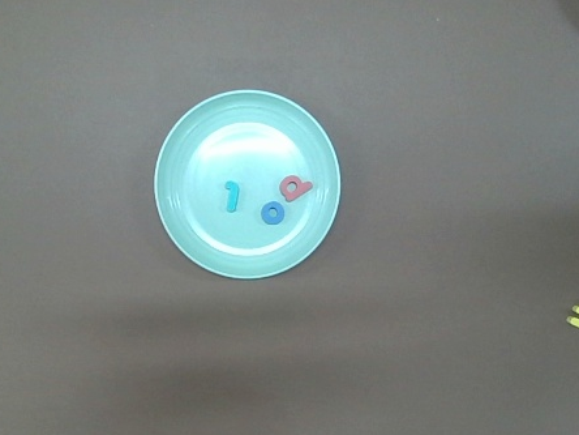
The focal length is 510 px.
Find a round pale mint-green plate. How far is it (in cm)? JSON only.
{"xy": [230, 150], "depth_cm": 55.1}
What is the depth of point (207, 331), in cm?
59.1
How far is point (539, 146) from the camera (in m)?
0.556
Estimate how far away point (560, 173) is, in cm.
56.0
